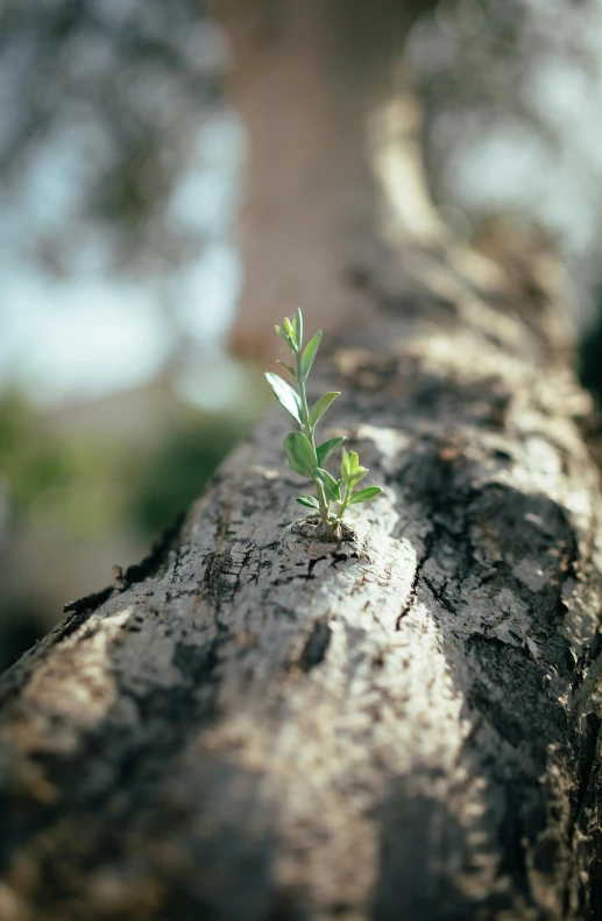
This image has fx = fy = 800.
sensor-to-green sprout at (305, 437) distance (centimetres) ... 26
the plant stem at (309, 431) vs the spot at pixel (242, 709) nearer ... spot at pixel (242, 709)
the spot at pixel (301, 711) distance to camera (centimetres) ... 22
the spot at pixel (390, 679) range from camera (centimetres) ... 23
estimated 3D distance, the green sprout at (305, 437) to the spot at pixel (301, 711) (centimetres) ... 9
